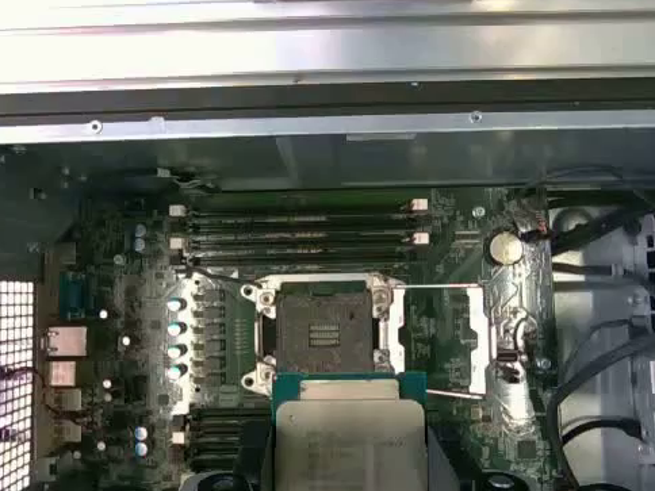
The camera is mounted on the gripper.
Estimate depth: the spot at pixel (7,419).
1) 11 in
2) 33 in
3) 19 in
1) 11 in
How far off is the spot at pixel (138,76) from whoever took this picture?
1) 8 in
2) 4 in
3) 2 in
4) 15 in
4) 15 in
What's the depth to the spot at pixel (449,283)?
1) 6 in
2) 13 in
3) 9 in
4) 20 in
2) 13 in
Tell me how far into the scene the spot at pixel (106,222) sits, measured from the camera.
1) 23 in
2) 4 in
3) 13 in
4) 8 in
3) 13 in
